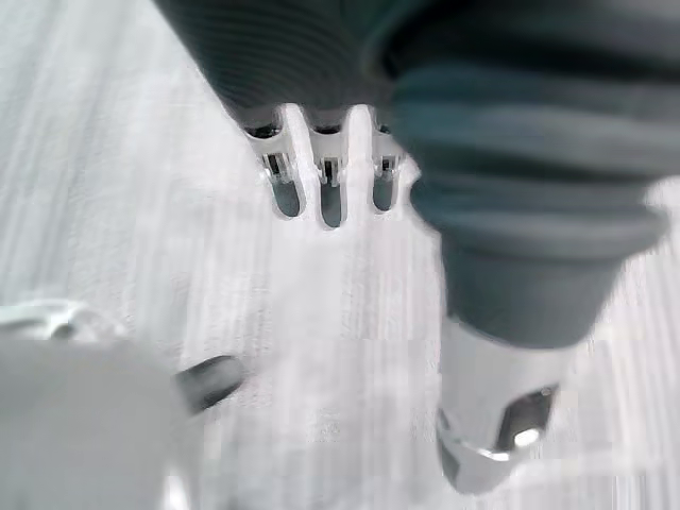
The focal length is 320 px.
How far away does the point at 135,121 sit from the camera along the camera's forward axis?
0.514 m

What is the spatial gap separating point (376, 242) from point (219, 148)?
12.42 inches

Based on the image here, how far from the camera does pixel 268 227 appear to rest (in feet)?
1.758

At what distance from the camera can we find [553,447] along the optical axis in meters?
0.603

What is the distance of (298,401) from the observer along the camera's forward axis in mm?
494

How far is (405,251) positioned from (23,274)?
1.877 ft

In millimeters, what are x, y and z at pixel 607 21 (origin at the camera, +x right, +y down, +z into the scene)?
(27, -26, 33)

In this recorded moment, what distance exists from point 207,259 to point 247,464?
0.307 meters

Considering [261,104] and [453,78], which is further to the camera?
[261,104]

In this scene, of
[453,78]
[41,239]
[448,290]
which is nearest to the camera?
[453,78]

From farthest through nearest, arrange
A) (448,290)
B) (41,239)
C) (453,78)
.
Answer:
(41,239), (448,290), (453,78)

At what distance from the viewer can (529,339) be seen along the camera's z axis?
62 mm

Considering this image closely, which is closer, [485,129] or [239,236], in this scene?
[485,129]

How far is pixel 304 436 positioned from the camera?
1.594 feet

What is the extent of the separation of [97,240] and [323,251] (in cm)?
33.4

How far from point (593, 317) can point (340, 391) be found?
0.492m

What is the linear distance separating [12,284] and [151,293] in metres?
0.168

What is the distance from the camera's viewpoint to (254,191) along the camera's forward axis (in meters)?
0.542

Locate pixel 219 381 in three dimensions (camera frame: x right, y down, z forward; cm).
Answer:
(-18.8, 17.0, 46.5)

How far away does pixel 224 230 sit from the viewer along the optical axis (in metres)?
0.517

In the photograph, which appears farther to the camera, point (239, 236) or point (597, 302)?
point (239, 236)

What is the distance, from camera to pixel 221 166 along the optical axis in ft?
1.761

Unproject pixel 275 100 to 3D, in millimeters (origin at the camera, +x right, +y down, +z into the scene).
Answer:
(-16, -37, 71)
